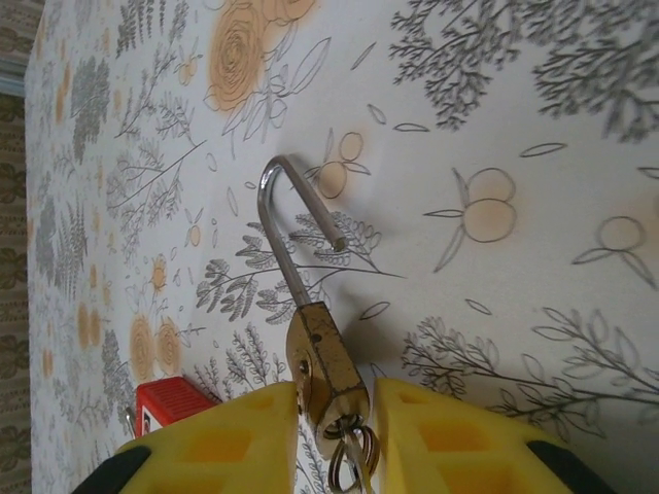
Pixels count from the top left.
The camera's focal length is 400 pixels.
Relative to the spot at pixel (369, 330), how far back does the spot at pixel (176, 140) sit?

0.089 metres.

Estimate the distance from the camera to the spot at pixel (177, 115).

0.192 metres.

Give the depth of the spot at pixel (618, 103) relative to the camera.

0.065 metres.

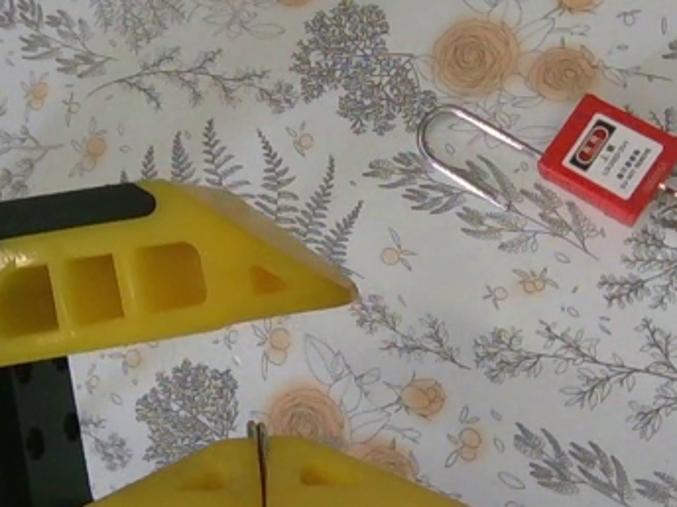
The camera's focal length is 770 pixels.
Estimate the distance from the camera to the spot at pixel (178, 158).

0.408 metres.

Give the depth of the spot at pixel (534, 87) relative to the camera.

0.363 metres.

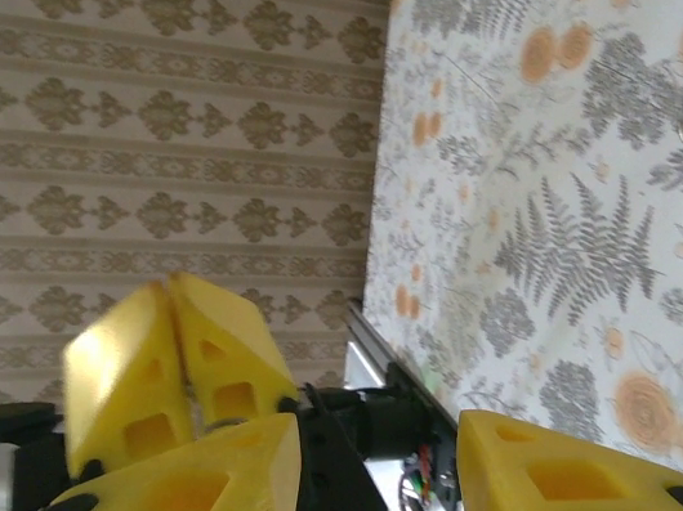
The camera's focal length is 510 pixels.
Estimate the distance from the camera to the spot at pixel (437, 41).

0.526 metres.

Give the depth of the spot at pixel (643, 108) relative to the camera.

0.264 metres.

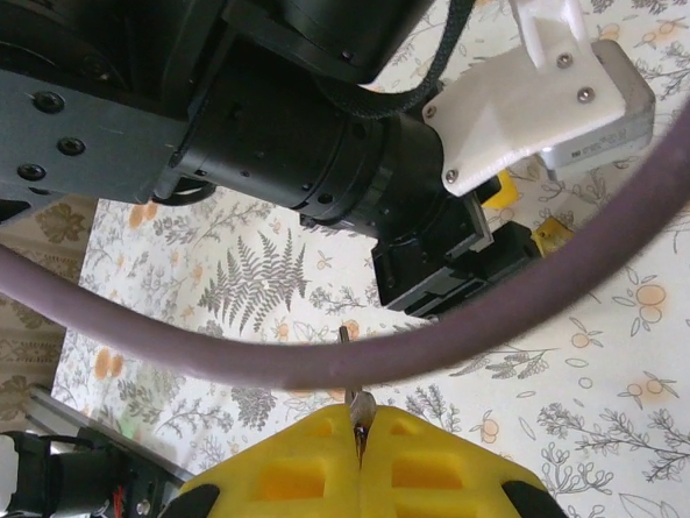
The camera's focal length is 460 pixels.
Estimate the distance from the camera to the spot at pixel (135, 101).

0.122 metres.

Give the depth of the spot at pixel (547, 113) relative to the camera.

0.163 metres.

